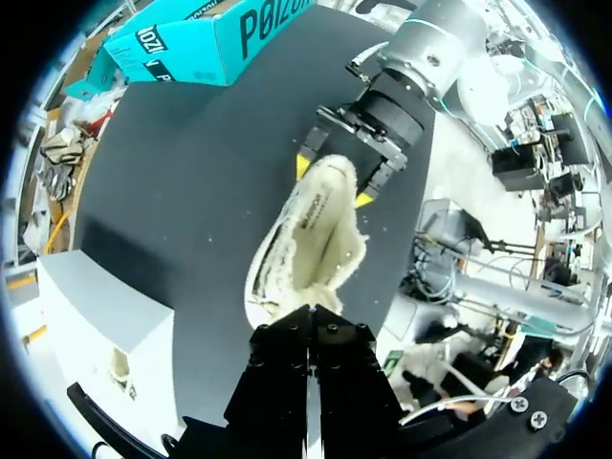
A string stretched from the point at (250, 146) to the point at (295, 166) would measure 3 in.
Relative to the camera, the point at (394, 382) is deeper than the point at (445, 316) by 13 in.
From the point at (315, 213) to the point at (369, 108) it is 6 in.
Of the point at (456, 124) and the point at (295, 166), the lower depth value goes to the point at (295, 166).
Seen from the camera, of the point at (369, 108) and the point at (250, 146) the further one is the point at (250, 146).
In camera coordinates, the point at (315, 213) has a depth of 11 in.
